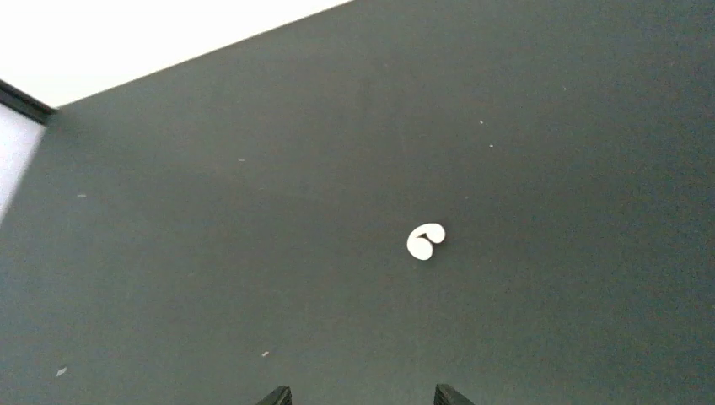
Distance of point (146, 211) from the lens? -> Around 41.7cm
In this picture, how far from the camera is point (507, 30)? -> Around 31.6cm
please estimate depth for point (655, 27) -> Around 26.5cm
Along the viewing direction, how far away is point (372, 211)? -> Around 29.7cm
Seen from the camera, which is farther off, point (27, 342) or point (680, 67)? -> Point (27, 342)
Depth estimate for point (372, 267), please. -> Around 27.7cm
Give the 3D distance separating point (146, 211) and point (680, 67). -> Around 50.2cm
